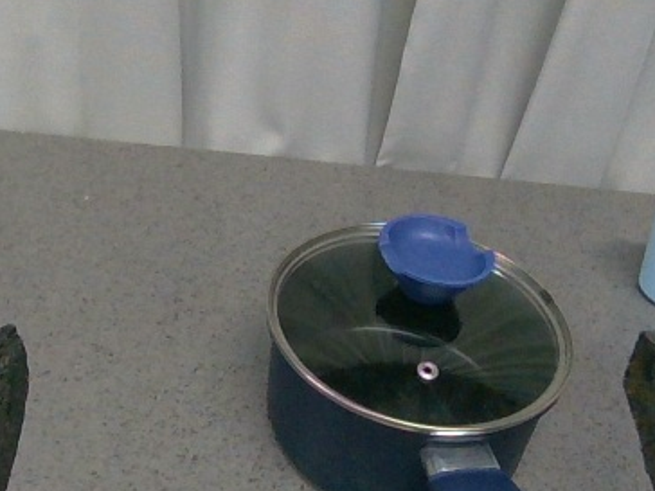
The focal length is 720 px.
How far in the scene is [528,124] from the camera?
27.56 inches

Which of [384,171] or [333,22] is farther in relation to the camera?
[384,171]

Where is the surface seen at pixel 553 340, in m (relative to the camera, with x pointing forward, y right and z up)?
(0.418, 0.125, -0.053)

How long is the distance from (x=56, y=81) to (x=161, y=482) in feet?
1.46

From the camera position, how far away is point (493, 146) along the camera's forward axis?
729mm

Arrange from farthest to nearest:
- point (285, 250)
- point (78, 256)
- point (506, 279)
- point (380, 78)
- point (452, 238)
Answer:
point (380, 78), point (285, 250), point (78, 256), point (506, 279), point (452, 238)

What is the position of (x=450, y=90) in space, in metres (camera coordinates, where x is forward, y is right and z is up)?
(0.678, 0.113, 0.144)

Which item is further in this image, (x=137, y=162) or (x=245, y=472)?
(x=137, y=162)

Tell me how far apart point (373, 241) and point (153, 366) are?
0.17 m

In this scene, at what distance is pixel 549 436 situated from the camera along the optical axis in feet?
1.55

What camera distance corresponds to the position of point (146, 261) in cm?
56.2

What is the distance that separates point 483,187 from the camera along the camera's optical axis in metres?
0.72

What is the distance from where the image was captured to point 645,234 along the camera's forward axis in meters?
0.68

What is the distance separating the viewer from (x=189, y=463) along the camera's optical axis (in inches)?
16.19

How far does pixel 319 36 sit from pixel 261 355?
1.007ft

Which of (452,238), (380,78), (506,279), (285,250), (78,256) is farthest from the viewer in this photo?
(380,78)

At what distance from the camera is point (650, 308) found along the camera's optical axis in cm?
60.0

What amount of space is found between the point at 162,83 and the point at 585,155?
1.367ft

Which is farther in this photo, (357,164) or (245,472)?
(357,164)

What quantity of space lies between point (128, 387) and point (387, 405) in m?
0.18

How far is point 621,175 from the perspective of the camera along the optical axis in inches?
29.38

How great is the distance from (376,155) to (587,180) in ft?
0.69

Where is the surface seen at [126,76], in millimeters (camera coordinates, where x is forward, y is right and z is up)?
(675, -194, 164)
